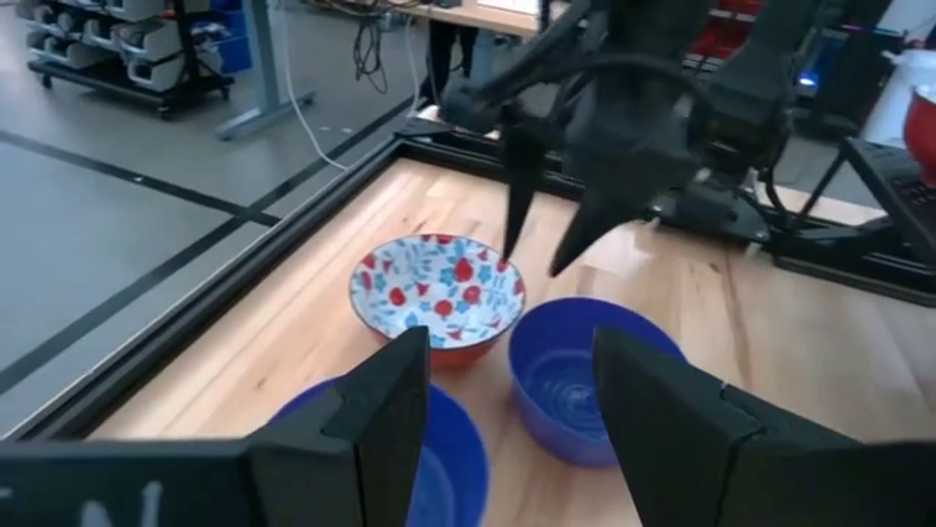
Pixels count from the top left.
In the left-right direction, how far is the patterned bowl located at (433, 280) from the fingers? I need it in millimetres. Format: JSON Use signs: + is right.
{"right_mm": -42}
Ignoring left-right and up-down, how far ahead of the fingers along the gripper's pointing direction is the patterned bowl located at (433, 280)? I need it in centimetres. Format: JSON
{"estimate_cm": 25.7}
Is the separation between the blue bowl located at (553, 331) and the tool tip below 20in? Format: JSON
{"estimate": true}
